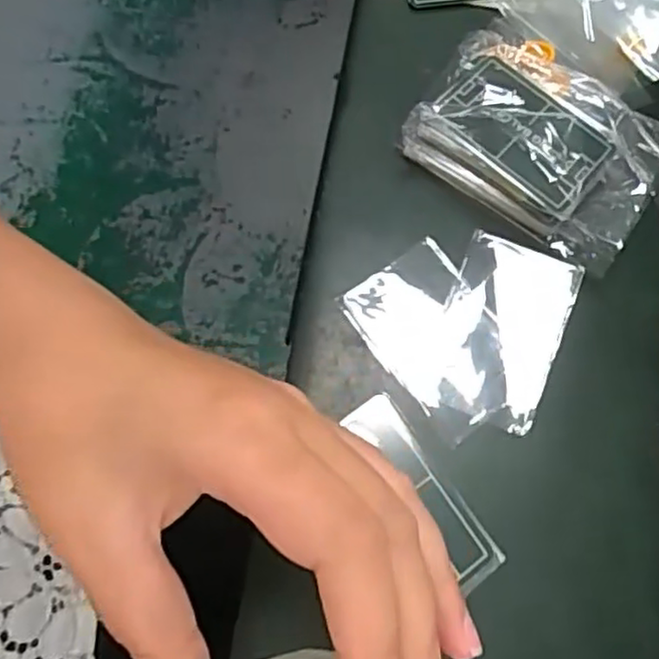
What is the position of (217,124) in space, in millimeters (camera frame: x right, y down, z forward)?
(-190, -380, 1252)

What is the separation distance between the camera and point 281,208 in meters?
1.181

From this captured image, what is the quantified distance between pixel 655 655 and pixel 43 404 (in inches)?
9.59

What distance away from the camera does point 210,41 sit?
131.5 centimetres

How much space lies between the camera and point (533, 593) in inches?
11.28

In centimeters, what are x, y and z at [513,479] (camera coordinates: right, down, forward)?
(8.4, 6.5, 30.2)

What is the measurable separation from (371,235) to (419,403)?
0.087 m

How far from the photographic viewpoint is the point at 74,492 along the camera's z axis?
7.80 inches

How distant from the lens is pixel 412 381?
1.034 feet

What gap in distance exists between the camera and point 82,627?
0.400 meters

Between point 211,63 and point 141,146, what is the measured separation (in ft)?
0.677

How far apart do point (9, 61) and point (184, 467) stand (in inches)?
52.95

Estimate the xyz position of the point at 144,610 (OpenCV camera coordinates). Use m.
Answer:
(-0.044, 0.070, 0.199)

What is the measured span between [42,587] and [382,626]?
27.6cm

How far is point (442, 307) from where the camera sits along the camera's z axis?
1.061 ft

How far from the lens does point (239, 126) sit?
129.5 centimetres

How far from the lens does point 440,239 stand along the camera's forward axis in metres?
0.332
